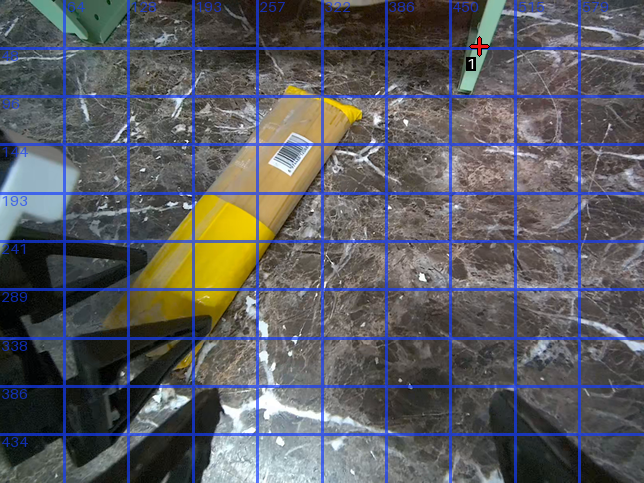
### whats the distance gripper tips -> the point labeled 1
Straight-line range from the fingertips to the point labeled 1: 28.0 centimeters.

